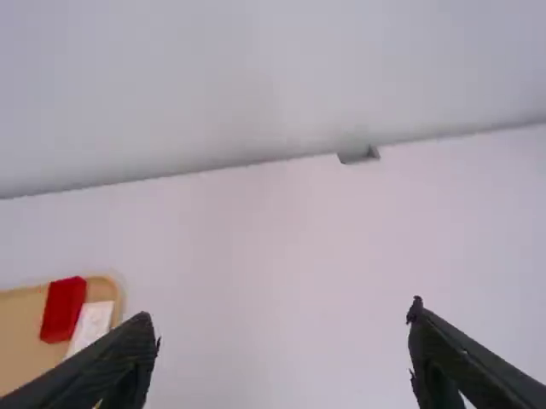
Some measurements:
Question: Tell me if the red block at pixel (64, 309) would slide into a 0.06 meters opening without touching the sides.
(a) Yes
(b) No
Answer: a

